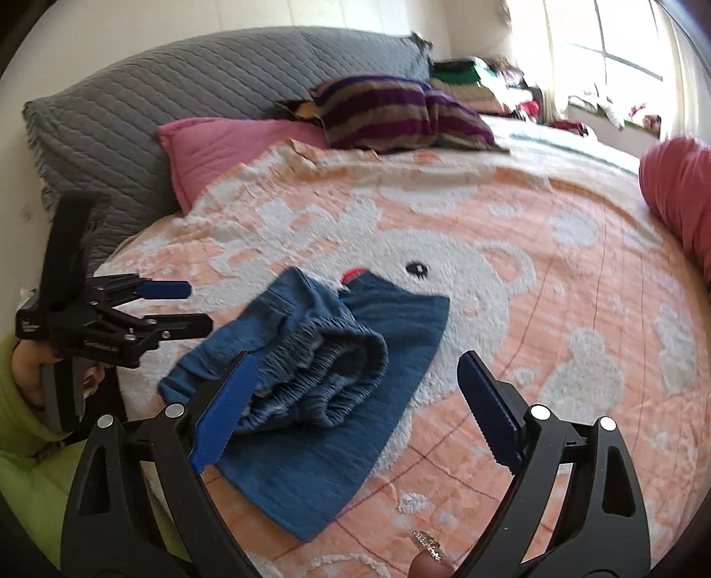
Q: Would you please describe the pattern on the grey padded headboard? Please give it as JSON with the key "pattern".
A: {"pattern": "quilted, with crisscrossing stitched lines forming diamonds"}
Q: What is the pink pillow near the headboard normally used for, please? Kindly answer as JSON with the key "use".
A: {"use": "supporting the head or body while resting or sleeping"}
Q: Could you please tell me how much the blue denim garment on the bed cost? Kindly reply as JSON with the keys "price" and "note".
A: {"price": null, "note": "The photo doesn't show what the garment cost, so I can't tell."}
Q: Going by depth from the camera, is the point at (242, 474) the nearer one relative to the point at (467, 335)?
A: yes
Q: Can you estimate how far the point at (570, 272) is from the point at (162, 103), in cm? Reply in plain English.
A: The direct distance between the point at (162, 103) and the point at (570, 272) works out to 102.2 cm.
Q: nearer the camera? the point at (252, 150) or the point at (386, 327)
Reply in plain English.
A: Out of the point at (252, 150) and the point at (386, 327), closest to the camera is the point at (386, 327).
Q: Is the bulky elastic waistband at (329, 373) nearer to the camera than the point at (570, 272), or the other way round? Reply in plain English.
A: Looking at the point at (570, 272) and the bulky elastic waistband at (329, 373), the camera sits closer to the bulky elastic waistband at (329, 373).
